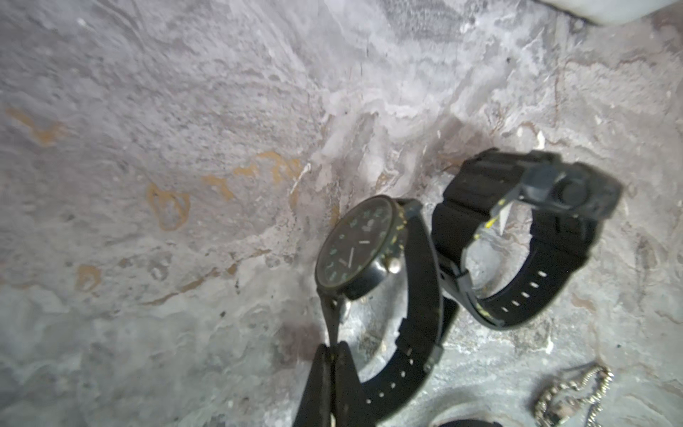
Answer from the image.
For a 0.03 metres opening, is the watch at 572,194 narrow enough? No
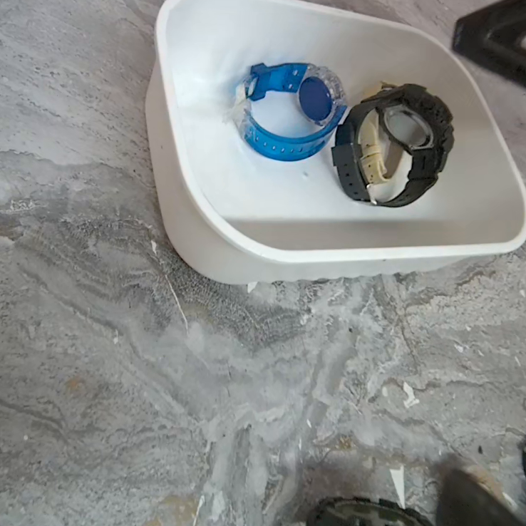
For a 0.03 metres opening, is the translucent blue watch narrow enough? No
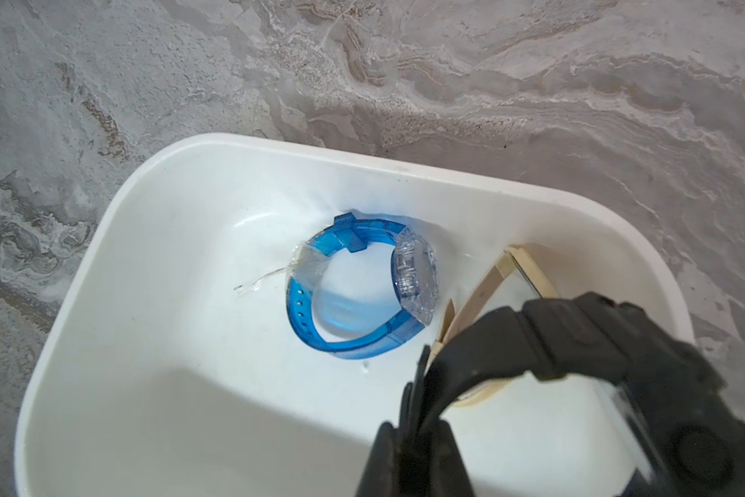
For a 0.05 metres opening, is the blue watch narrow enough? No
